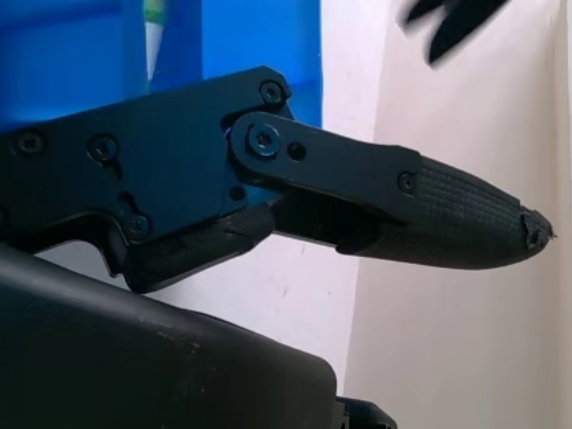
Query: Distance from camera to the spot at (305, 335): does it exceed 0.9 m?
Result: no
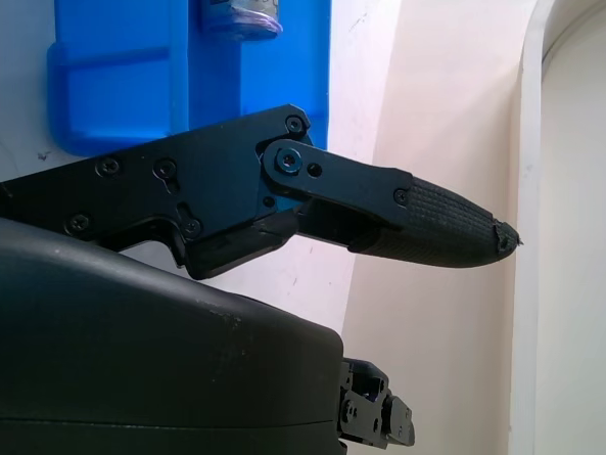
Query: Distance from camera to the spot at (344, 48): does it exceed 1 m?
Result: no
